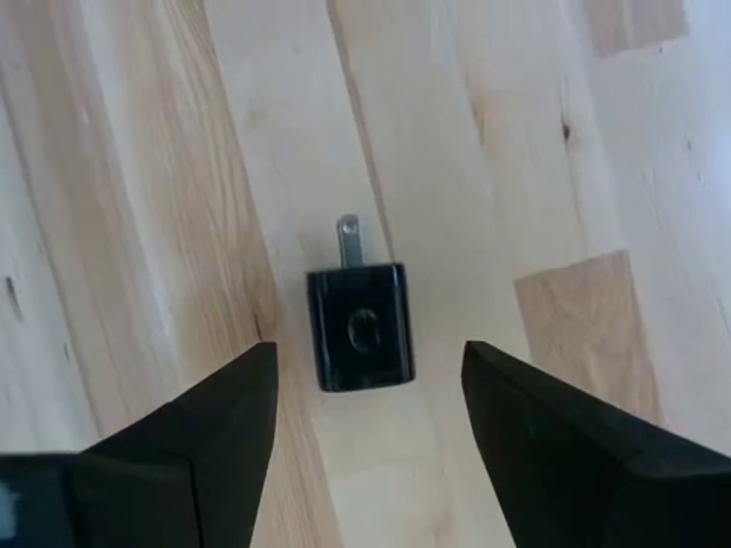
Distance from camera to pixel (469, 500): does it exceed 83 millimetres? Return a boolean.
True

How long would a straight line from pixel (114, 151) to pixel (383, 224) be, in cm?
It comes to 10.3 centimetres.

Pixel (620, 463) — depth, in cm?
The camera is 6.1 centimetres from pixel (620, 463).

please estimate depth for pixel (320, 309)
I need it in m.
It's about 0.154 metres away.

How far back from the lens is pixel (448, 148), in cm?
Pixel (448, 148) sits about 19.0 centimetres away.

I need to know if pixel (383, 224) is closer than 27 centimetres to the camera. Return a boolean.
True

